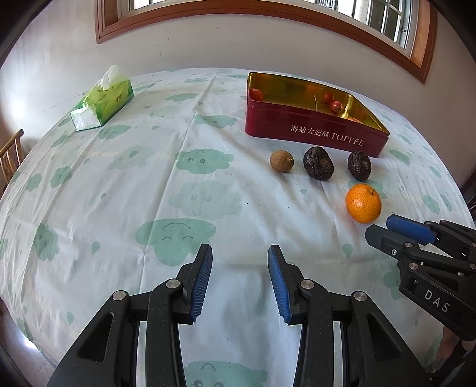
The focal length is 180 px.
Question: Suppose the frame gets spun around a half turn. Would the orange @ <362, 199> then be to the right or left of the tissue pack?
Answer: left

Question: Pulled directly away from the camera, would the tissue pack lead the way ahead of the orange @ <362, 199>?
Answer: yes

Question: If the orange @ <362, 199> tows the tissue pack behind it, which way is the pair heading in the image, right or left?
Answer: right

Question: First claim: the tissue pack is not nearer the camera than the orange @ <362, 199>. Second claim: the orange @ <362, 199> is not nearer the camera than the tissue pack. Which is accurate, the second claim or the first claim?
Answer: the first claim

